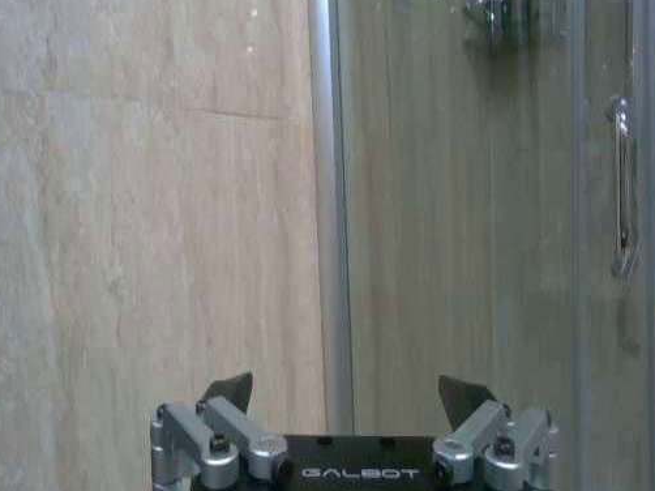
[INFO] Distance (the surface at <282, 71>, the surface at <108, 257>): 33.7 cm
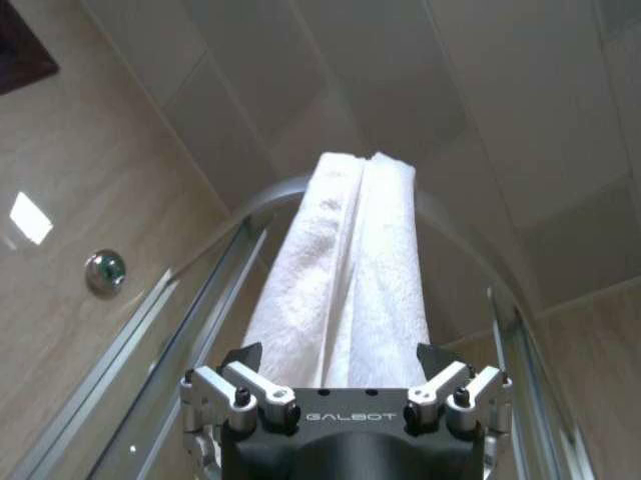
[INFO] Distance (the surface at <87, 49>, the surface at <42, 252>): 54.4 cm
